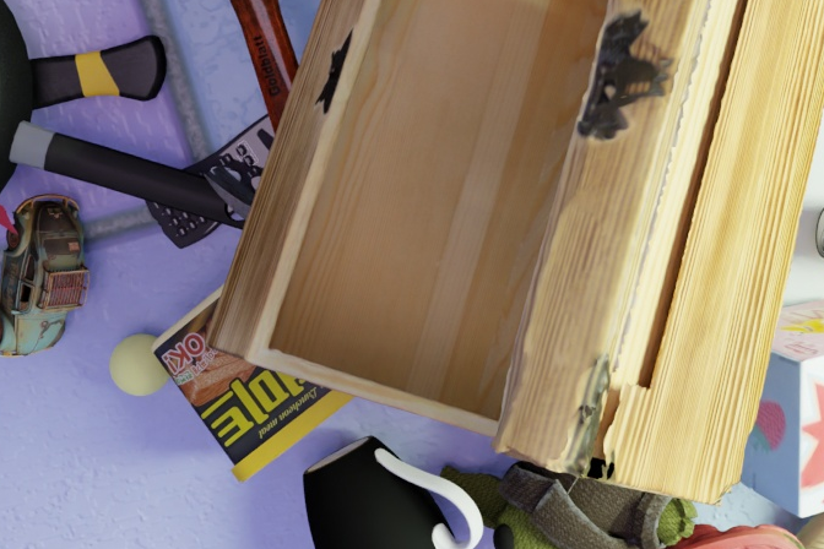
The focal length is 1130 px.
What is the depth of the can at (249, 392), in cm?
69.8
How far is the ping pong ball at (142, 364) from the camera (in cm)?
73.0
